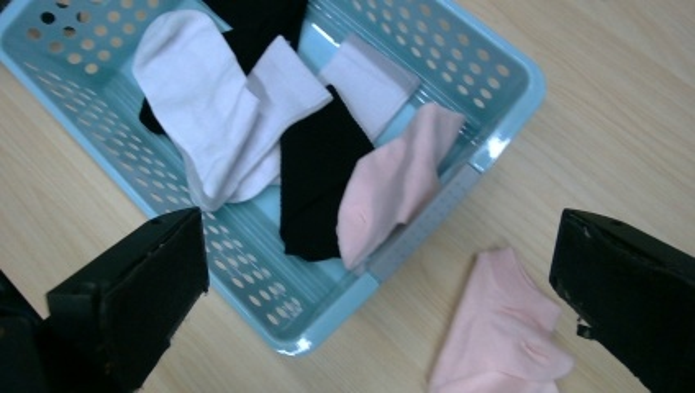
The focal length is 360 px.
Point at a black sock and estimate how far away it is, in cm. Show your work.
Position in the image: (325, 143)
Edges: (291, 253), (341, 100)
Size in the image = √((341 − 291)² + (253 − 100)²) = 161 px
Real size ≈ 12.1 cm
Depth = focal length × real size / size in the image = 360 × 12.1 / 161 = 27.1 cm
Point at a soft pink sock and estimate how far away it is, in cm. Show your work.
Position in the image: (384, 207)
Edges: (338, 236), (459, 115)
Size in the image = √((459 − 338)² + (236 − 115)²) = 171 px
Real size ≈ 11.6 cm
Depth = focal length × real size / size in the image = 360 × 11.6 / 171 = 24.4 cm
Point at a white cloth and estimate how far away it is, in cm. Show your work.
Position in the image: (374, 85)
Edges: (331, 58), (398, 111)
Size in the image = √((398 − 331)² + (111 − 58)²) = 85 px
Real size ≈ 7.0 cm
Depth = focal length × real size / size in the image = 360 × 7.0 / 85 = 29.6 cm
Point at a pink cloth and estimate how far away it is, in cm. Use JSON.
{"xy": [500, 356], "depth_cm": 24.4}
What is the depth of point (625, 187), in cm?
26.0
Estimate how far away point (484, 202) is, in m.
0.269
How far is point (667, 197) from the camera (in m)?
0.256
